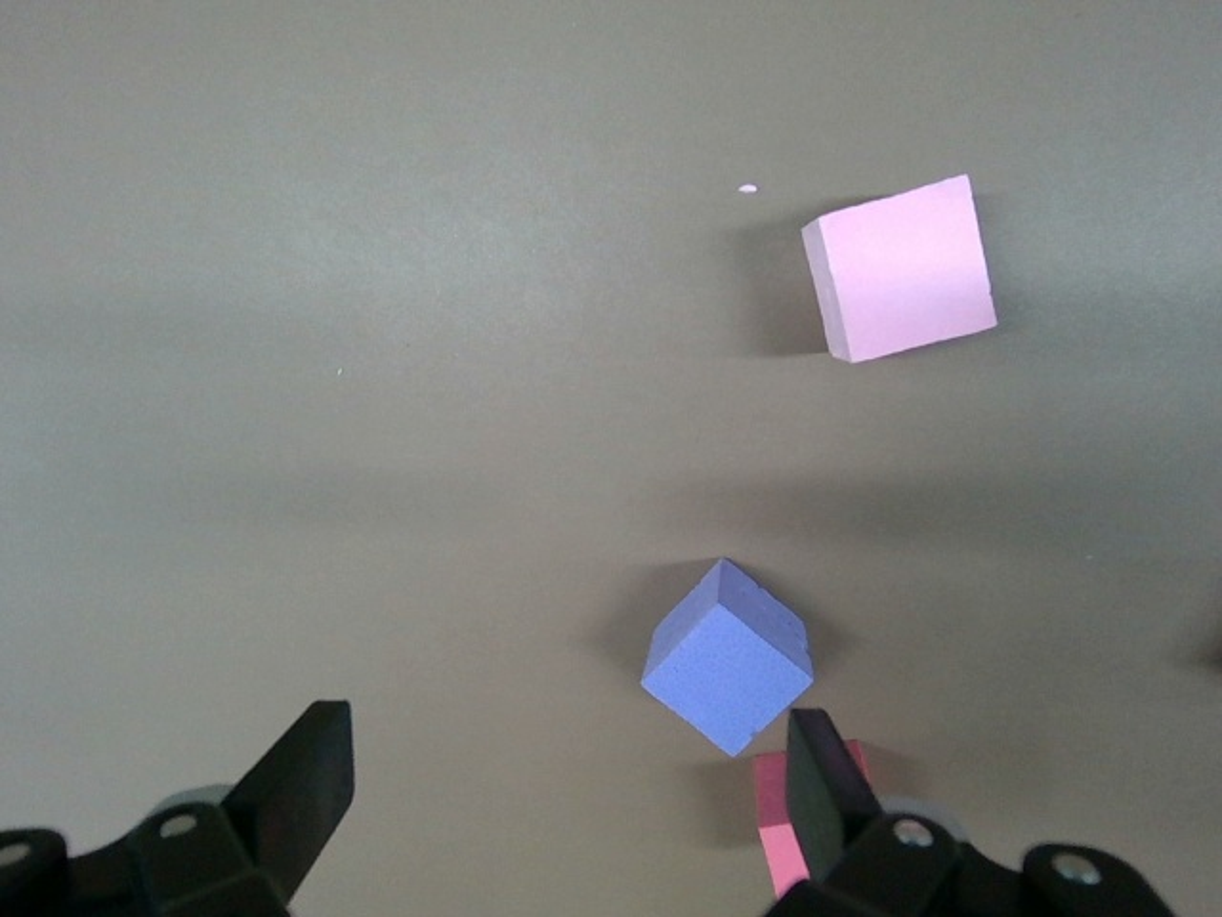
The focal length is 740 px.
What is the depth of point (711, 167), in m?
0.355
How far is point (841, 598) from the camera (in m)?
0.398
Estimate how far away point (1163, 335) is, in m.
0.347
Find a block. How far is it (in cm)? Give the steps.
Pixel: (898, 262)
Edge pixels: (883, 199), (919, 345)
Apparent span = √((919 - 883)² + (345 - 199)²) = 150 px
Actual span ≈ 6.1 cm
Distance from the camera = focal length × actual span / apparent span = 740 × 6.1 / 150 = 30.1 cm
